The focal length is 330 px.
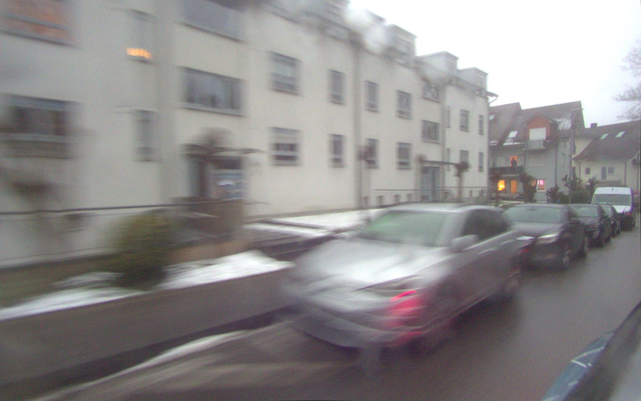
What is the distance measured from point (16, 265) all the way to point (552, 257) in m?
9.72

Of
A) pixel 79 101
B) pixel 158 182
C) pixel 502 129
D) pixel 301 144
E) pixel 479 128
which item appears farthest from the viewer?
pixel 502 129

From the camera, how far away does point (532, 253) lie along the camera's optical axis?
7.28 meters

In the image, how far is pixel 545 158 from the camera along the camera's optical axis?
3702cm

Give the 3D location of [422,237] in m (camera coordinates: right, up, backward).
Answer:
(1.69, -0.62, -5.29)

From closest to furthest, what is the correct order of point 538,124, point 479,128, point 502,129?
1. point 479,128
2. point 538,124
3. point 502,129

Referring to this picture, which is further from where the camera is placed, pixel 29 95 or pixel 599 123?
pixel 599 123

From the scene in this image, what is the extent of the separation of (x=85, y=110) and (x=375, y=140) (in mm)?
12236

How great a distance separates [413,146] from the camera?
19.1m

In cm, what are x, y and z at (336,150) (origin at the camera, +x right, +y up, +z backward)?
(93, 204, -1510)

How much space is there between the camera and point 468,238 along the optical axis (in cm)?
468

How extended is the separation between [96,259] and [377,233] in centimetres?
456

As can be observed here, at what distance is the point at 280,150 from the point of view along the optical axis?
13051mm

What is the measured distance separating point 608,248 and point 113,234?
13.8 meters

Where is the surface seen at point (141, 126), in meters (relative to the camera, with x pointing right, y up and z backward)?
(-5.19, 2.01, -9.85)

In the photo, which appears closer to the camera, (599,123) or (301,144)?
(301,144)

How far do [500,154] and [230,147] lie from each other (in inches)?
1514

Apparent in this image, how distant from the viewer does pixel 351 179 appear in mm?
15625

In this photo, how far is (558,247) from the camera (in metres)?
7.21

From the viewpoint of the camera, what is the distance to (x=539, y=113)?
37.2 metres

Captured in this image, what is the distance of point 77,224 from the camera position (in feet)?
28.8

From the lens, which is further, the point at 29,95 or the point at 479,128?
the point at 479,128

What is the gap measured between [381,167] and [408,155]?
302cm
